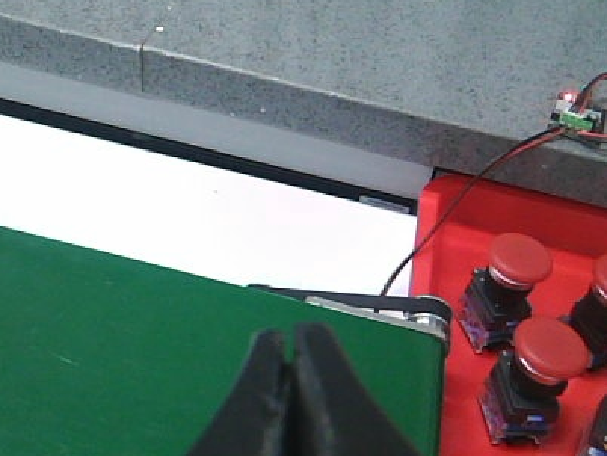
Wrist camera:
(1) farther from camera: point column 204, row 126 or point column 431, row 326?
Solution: point column 204, row 126
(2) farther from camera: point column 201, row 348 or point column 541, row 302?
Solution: point column 541, row 302
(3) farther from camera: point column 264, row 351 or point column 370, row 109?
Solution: point column 370, row 109
